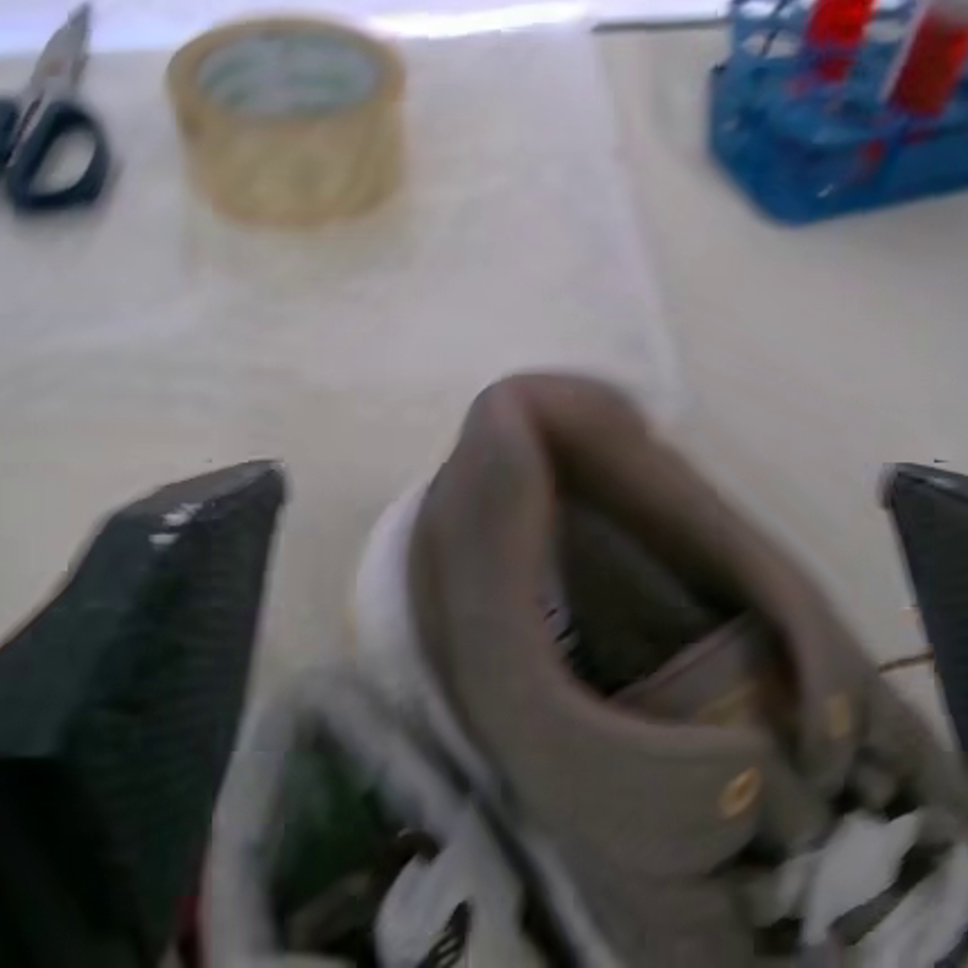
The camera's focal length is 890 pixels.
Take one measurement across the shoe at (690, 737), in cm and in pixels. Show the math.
Real size ≈ 7.7 cm
Edges: (532, 863), (836, 621)
Size in the image = √((836 − 532)² + (863 − 621)²) = 389 px
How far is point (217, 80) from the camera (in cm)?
36.6
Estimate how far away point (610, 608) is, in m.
0.196
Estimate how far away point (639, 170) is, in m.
0.410
